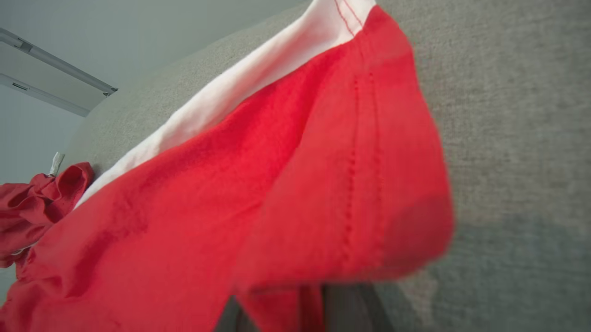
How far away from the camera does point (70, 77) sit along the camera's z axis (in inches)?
25.78

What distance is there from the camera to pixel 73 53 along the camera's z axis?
58.7cm

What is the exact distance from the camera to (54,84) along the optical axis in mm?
624

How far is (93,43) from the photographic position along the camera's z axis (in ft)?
1.81

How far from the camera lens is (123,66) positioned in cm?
64.4

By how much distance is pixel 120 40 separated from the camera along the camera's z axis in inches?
21.53

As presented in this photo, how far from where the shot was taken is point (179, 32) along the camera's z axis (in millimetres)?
518
